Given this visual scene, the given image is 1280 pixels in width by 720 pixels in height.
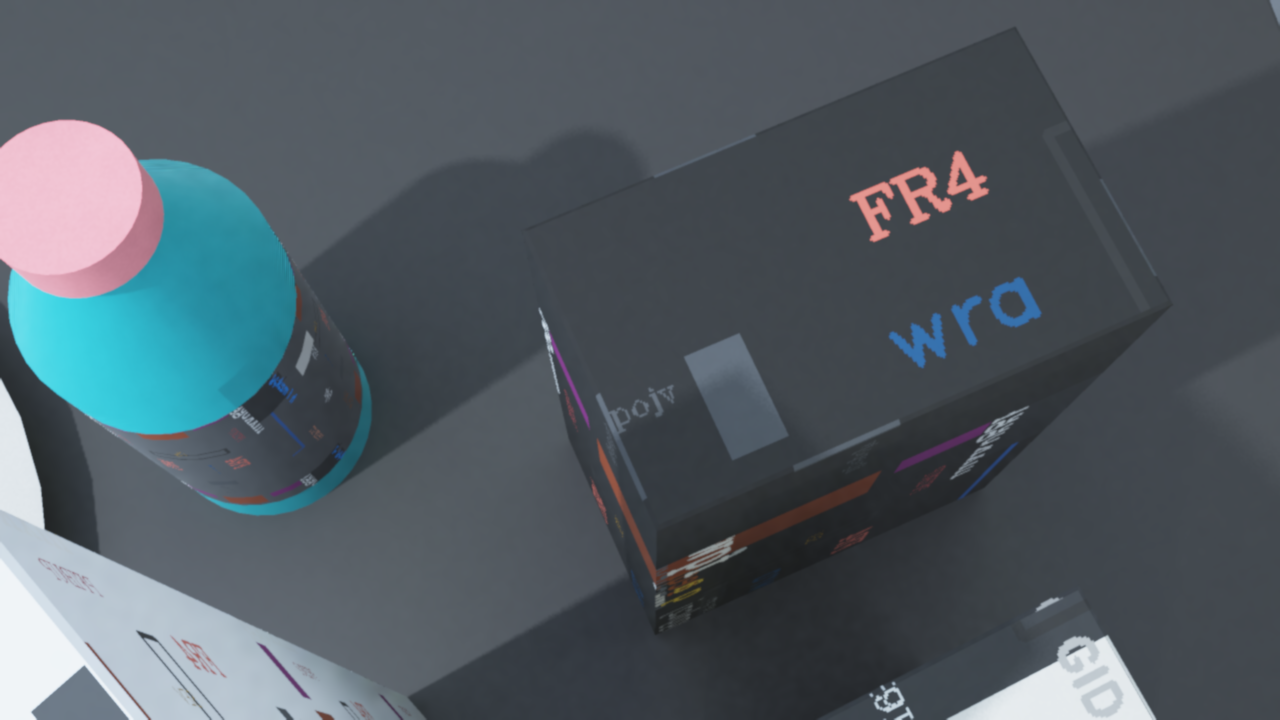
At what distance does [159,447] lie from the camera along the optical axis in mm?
347

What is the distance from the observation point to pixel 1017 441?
36.0cm

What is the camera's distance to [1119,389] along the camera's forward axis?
43.5cm

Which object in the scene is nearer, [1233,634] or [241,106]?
[1233,634]

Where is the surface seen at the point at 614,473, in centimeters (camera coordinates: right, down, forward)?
(-0.5, 2.2, 30.4)

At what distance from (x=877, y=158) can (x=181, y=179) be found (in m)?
0.141

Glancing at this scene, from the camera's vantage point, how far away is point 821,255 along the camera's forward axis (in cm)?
27.4

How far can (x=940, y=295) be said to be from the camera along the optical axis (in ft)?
0.891

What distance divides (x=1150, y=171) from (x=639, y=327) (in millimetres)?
241

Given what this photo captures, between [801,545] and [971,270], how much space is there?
0.376 ft

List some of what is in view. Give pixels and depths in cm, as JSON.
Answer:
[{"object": "bottle", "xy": [176, 320], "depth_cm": 30.5}]

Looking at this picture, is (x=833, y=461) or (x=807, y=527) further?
(x=807, y=527)

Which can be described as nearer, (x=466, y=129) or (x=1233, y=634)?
(x=1233, y=634)

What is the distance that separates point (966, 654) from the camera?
260 mm

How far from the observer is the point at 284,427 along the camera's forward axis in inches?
14.37

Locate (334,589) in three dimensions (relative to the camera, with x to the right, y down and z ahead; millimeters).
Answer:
(-83, 62, 421)

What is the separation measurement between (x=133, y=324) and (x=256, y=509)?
0.127 meters

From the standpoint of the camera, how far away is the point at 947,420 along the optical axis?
285 millimetres
